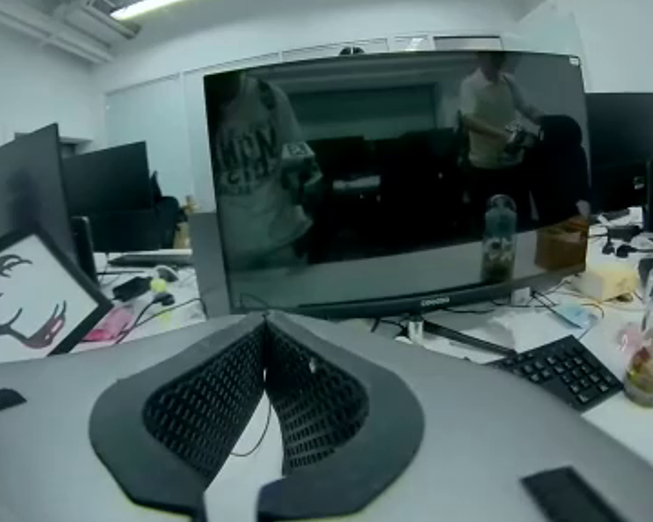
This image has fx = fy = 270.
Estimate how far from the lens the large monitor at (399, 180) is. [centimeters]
Around 36.0 centimeters.

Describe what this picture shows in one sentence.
A gripper with dark, mesh-textured fingers is in front of a cluttered white office desk with a large dark screen reflecting two people, a black keyboard, a framed antler picture and other monitors behind.

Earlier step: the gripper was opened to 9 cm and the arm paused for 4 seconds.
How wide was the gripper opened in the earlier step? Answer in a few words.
9 cm

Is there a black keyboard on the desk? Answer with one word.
Yes

